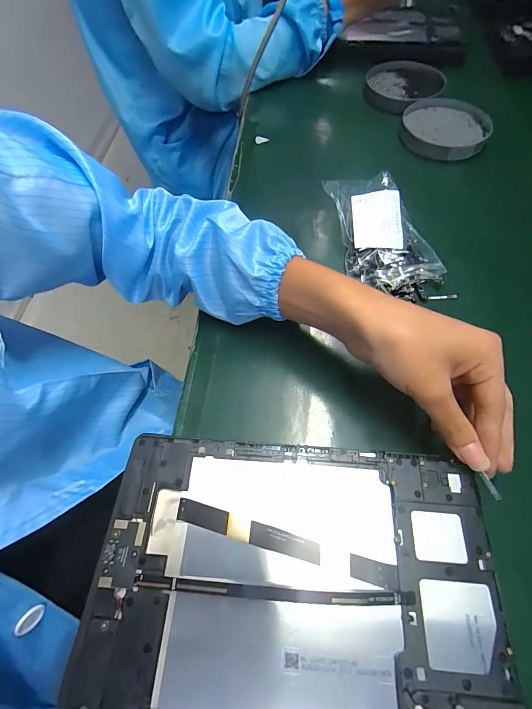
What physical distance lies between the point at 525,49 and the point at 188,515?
0.842 m

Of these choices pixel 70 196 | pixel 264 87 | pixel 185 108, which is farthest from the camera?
pixel 185 108

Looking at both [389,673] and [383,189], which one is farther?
[383,189]

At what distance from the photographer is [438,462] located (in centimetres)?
23.4

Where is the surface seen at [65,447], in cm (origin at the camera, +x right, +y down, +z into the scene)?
(-16.9, 7.8, 28.1)

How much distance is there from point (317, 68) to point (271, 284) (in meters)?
0.521

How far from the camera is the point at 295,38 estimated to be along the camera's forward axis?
1.663 feet

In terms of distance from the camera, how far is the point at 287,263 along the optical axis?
0.842 ft

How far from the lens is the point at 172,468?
0.232m

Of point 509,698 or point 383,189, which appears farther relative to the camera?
point 383,189

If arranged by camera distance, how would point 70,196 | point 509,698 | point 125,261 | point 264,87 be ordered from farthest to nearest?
1. point 264,87
2. point 125,261
3. point 70,196
4. point 509,698

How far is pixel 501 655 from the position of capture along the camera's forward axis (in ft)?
0.608

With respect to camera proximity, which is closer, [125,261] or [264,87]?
[125,261]

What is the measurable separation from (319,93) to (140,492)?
678mm

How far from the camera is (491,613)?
0.195 m

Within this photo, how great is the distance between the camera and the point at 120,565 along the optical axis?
0.206 metres

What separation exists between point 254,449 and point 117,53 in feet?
2.569

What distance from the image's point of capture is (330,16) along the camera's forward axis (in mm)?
512

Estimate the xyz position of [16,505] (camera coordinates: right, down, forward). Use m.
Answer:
(-0.169, 0.103, 0.226)

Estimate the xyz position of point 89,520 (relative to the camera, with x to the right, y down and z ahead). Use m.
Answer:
(-0.181, 0.170, 0.343)

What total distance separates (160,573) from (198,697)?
0.063 meters

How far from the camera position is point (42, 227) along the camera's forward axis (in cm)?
21.8

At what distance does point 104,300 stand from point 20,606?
1.064 m
